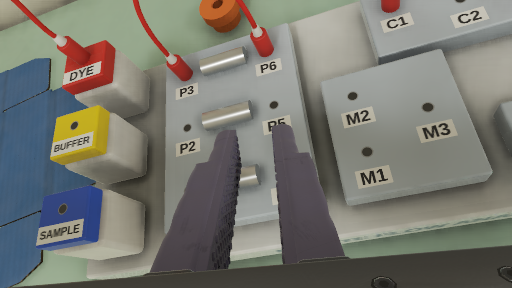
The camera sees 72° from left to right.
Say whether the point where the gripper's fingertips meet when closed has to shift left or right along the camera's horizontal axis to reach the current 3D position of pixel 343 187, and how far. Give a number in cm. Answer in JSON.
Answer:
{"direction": "right", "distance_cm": 5.8}

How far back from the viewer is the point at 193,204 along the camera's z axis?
0.127 meters

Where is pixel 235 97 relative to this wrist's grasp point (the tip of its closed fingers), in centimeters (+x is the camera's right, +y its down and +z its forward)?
(-1.7, -4.0, 8.5)

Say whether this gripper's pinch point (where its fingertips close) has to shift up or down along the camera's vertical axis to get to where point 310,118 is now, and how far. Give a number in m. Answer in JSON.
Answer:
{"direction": "up", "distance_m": 0.022}

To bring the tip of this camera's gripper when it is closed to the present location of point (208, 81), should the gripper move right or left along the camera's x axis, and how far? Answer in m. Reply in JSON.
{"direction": "left", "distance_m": 0.042}

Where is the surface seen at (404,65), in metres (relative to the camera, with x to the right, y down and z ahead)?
(0.107, -0.057, 0.255)

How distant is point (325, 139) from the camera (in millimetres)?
272

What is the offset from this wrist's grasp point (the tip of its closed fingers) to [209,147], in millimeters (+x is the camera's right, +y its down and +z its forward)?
(-37, 1, 74)

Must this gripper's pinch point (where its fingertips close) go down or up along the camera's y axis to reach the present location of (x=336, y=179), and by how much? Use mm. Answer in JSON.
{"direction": "down", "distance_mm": 25}

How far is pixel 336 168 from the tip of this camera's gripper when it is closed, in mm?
80

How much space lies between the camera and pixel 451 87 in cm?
23.7

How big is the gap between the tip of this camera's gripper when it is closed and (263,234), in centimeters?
8.3

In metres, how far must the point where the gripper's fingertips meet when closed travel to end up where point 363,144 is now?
0.081

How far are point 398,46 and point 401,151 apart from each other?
8.4 centimetres

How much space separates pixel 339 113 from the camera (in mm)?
257

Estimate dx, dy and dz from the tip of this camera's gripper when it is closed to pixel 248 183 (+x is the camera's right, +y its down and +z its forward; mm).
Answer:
(-6, 27, 44)

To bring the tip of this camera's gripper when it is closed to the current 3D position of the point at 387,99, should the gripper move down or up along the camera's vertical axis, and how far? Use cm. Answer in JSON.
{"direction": "up", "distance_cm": 3.3}

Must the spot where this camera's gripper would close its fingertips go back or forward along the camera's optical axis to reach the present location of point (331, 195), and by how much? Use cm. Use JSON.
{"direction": "forward", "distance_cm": 4.6}

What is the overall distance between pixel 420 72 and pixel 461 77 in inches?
1.34
